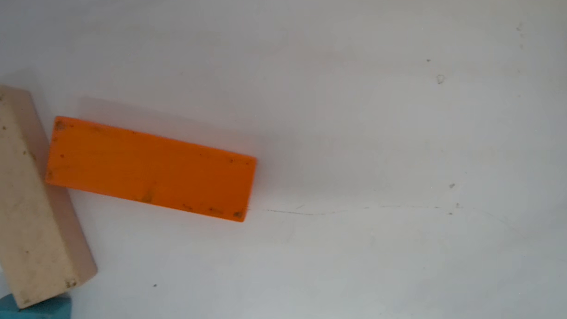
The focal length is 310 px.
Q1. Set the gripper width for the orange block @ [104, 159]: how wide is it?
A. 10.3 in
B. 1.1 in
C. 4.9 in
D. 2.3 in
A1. B.

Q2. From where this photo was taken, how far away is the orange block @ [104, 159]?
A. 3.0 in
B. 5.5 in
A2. B.

